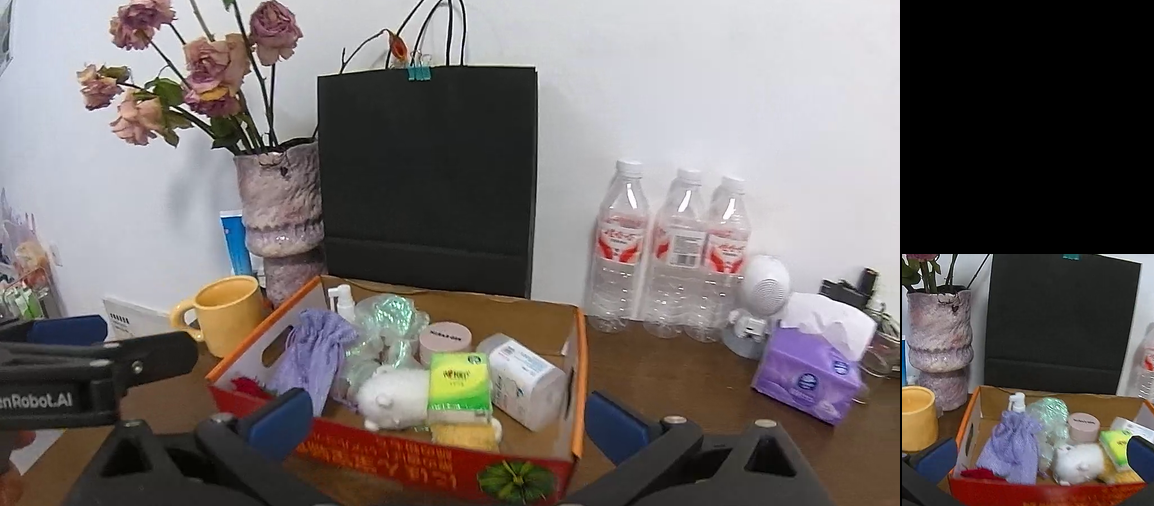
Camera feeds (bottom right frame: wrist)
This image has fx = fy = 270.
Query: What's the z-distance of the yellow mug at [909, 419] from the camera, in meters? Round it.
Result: 0.37 meters
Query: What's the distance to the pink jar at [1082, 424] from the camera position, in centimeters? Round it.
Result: 43 centimeters
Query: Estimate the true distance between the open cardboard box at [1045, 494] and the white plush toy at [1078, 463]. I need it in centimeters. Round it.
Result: 7 centimeters
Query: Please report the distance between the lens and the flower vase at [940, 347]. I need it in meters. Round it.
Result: 0.45 meters
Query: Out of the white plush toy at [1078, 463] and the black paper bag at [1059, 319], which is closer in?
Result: the white plush toy
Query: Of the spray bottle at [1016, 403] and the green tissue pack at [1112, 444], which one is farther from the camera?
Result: the spray bottle
